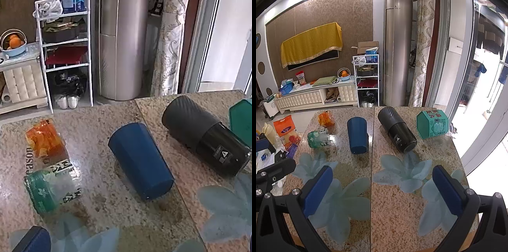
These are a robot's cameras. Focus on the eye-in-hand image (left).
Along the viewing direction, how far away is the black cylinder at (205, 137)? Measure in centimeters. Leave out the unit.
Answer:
41.4
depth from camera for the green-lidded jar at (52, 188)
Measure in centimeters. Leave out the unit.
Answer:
31.9
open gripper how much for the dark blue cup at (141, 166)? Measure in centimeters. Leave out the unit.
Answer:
6.6
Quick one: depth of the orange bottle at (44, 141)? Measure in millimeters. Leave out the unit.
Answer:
385
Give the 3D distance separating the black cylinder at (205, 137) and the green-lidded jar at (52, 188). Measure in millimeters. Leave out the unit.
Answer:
265
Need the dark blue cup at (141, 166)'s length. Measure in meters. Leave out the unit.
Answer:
0.129
